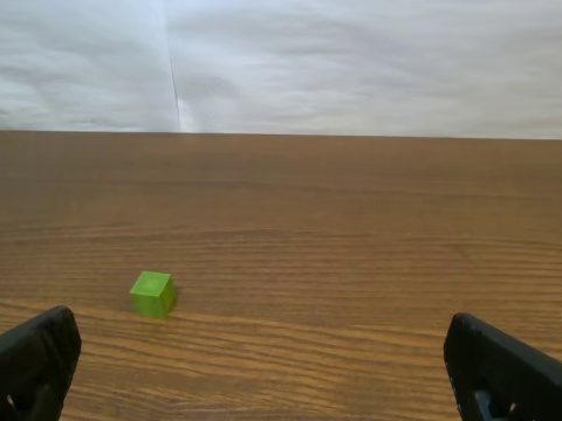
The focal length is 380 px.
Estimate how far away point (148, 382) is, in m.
0.269
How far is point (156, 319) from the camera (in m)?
0.319
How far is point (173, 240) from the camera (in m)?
0.409
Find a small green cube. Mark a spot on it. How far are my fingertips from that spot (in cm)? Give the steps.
Where the fingertips would meet: pixel (260, 332), depth: about 9.9 cm
Small green cube: pixel (152, 291), depth: about 31.4 cm
Forward = object depth - fingertip depth = 31.4 - 9.9 = 21.5 cm
Right of the fingertips: about -8.8 cm
Down from the fingertips: about 3.3 cm
Straight-line distance = sqrt(forward^2 + right^2 + down^2) = sqrt(21.5^2 + (-8.8)^2 + 3.3^2) = 23.5 cm
